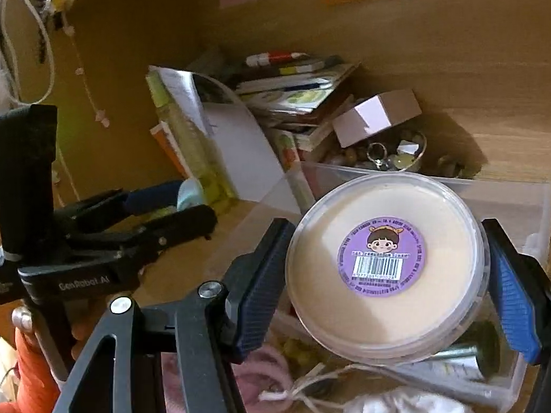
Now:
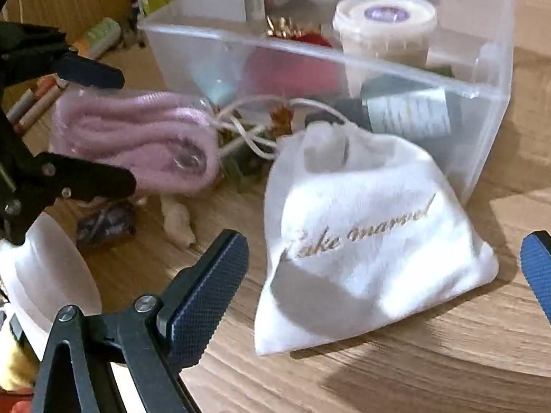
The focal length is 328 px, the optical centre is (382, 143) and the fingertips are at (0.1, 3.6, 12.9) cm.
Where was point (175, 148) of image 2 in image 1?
[257, 381]
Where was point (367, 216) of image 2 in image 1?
out of view
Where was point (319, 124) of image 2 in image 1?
[374, 398]
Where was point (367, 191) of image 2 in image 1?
out of view
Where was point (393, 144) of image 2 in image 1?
[434, 403]
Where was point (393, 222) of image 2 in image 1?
out of view
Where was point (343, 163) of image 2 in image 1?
out of view
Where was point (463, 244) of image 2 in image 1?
out of view
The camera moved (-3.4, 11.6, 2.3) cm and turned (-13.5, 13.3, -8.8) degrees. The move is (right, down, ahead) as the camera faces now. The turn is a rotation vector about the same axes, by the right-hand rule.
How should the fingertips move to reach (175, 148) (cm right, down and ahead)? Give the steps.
Same point in image 1: (257, 381)
Lens distortion: too large to triangulate
Estimated depth: about 17.0 cm
Right of the camera: about -12.6 cm
Down from the camera: about 0.3 cm
From the fingertips = (right, down, depth) - fingertips = (-12.6, 0.3, 17.0) - (0.1, 3.6, 12.9) = (-12.7, -3.3, 4.1) cm
Between the fingers? no
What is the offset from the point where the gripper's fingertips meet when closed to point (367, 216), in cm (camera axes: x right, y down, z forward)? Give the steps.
Same point in image 1: out of view, so can't triangulate
Estimated depth: about 12.4 cm
Right of the camera = (x - centre x) * depth / focal length = (367 - 382) * 12.4 / 328 = -0.6 cm
Down from the camera = (y - centre y) * depth / focal length = (216 - 143) * 12.4 / 328 = 2.8 cm
From the fingertips = (right, down, depth) - fingertips = (-0.6, 2.8, 12.4) - (0.1, 3.6, 12.9) = (-0.7, -0.8, -0.5) cm
Between the fingers? yes
